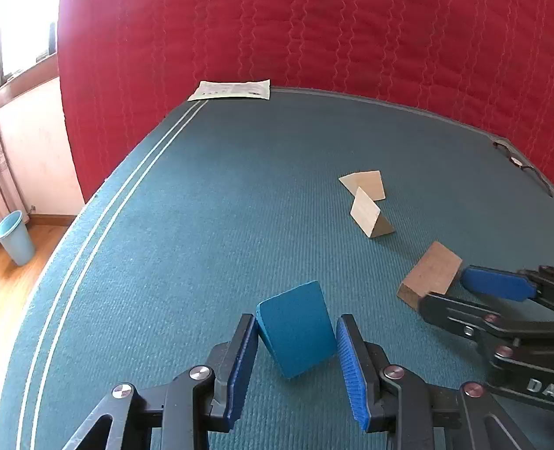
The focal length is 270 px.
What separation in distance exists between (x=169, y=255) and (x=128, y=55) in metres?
0.594

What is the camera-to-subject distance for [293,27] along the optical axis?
0.447 m

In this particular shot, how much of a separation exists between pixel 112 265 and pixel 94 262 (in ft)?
0.063

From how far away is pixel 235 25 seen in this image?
0.447m

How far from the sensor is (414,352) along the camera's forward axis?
0.419 feet

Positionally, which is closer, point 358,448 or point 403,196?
point 358,448

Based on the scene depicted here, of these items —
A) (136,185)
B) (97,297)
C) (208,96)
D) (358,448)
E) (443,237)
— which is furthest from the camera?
(208,96)

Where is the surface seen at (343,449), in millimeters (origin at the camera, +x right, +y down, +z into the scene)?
(29, 103, 90)

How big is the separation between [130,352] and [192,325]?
4.1cm

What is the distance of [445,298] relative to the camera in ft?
0.396

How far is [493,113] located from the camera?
19.09 inches

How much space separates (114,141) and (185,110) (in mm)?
363

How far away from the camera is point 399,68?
477 millimetres

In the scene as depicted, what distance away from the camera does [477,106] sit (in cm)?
48.7

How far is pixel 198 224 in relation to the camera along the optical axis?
0.653 ft

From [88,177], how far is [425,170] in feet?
2.835

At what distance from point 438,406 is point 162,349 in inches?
5.17

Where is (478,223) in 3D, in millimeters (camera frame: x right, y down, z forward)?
(207, -7, 223)

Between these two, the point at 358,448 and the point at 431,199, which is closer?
the point at 358,448

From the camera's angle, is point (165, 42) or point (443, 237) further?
point (165, 42)

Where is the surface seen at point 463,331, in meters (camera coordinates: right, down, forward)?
(0.093, 0.051, 0.103)

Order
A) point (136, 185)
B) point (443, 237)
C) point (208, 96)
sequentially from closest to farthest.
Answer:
point (443, 237), point (136, 185), point (208, 96)

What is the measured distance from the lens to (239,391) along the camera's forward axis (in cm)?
7.7
